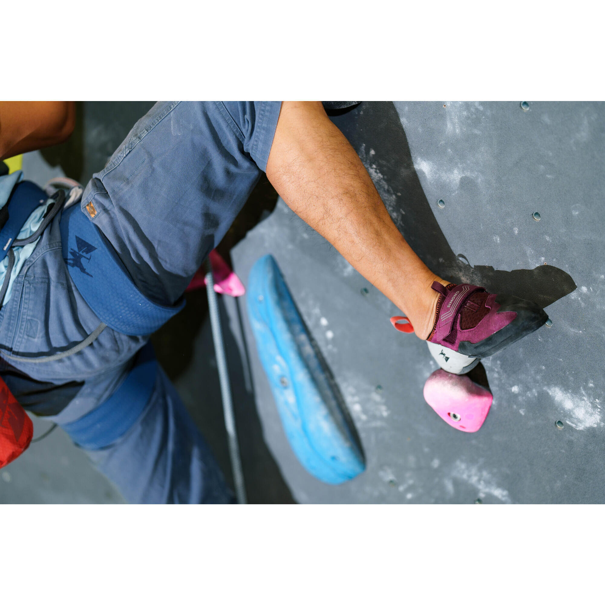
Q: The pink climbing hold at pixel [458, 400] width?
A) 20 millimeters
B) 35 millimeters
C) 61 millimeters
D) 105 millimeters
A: D
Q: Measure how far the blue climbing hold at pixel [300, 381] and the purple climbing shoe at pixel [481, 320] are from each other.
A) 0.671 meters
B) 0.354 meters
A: A
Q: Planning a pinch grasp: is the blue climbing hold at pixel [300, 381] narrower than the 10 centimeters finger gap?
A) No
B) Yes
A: A
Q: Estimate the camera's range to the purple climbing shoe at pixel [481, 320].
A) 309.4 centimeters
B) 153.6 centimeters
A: B
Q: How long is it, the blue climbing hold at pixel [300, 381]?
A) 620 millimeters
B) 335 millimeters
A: A
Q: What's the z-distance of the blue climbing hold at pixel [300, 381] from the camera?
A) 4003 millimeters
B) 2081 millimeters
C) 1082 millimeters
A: B
